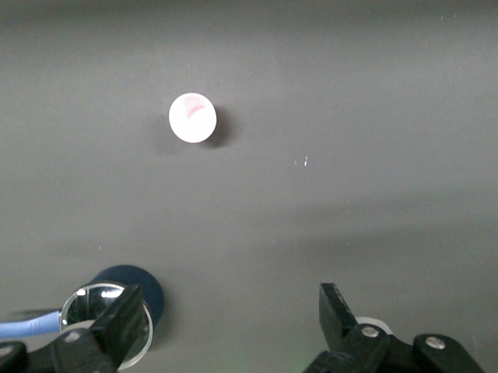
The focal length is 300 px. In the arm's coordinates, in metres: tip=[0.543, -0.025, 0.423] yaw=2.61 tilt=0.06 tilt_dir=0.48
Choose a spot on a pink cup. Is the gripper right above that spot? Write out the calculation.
Pink cup: pixel (193, 118)
Spot straight below the gripper: (253, 191)
Error right in the picture ≈ -0.101 m
Error up in the picture ≈ 0.137 m
Picture right, in the arm's axes = (cos(yaw), sin(yaw)) = (cos(2.61), sin(2.61)) = (-0.862, 0.507)
Picture up, in the arm's axes = (-sin(yaw), cos(yaw)) = (-0.507, -0.862)
Move = error right · picture right + error up · picture up = -0.101 · (-0.862, 0.507) + 0.137 · (-0.507, -0.862) = (0.018, -0.169) m
Target = tip + move = (0.543, -0.025) + (0.018, -0.169) = (0.561, -0.194) m
Distance to move = √(0.018² + (-0.169)²) = 0.170 m
Lined up (within 0.02 m)? 0.170 ≥ 0.02, so no
